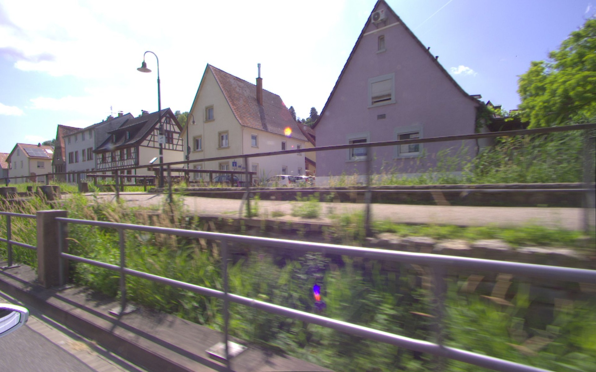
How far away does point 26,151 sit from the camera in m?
62.4

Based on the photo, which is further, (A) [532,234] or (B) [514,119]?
(B) [514,119]

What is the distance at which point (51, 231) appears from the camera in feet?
14.8

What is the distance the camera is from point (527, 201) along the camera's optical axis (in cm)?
519

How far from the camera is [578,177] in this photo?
7.33m

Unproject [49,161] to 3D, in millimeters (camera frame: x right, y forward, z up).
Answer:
(-53022, 64888, 6136)

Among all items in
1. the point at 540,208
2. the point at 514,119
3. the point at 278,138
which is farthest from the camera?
the point at 278,138

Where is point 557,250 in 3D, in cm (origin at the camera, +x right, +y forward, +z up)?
(237, 278, -51)

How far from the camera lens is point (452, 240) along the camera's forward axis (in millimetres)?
3321

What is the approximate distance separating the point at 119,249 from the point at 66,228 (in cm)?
84

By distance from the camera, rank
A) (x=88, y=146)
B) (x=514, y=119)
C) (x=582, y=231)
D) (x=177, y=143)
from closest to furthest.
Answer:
1. (x=582, y=231)
2. (x=514, y=119)
3. (x=177, y=143)
4. (x=88, y=146)

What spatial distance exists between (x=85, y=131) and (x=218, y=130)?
105ft

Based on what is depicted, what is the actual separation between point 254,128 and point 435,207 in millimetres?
24271

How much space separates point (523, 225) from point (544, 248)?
1.09ft

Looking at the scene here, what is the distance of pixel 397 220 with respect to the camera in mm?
3922

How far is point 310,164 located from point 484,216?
135ft

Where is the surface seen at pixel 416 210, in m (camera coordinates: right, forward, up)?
(2.06, 5.29, -0.31)

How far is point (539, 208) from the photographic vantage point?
4.95 m

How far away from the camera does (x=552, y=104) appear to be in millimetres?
9275

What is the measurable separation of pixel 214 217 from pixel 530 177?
8.06 meters

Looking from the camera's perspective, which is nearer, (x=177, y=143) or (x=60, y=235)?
(x=60, y=235)

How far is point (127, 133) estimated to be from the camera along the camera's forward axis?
41.0 metres
